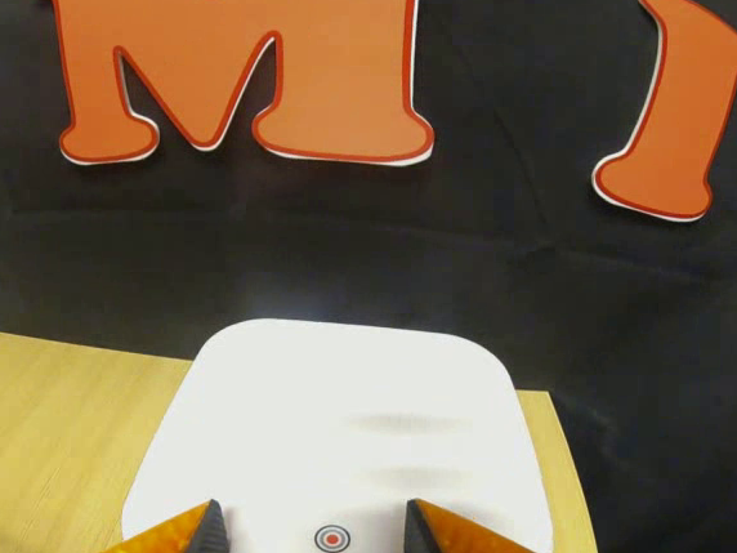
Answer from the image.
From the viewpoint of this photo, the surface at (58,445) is 35.1 cm away.
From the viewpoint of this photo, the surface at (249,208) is 35.7 cm away.
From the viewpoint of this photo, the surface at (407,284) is 41.5 cm away.
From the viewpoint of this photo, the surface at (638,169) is 30.4 cm away.
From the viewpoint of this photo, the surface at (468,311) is 43.9 cm away.
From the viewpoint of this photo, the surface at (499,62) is 26.0 cm away.
